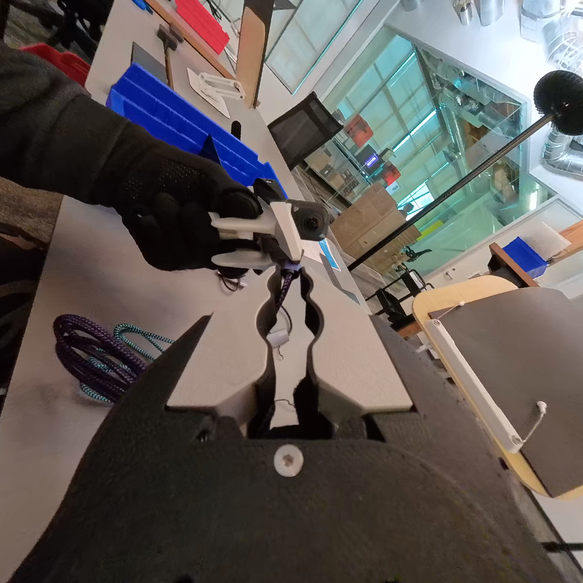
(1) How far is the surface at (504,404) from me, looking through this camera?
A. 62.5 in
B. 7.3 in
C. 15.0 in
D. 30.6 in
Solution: C
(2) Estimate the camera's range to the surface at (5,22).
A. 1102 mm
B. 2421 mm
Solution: A
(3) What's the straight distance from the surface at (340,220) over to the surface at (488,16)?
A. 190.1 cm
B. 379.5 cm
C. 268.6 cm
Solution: C
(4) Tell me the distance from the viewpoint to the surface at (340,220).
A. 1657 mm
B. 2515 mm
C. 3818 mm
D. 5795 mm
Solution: C
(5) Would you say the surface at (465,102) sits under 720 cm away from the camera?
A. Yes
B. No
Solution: A
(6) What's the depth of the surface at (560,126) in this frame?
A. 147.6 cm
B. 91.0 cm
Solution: A
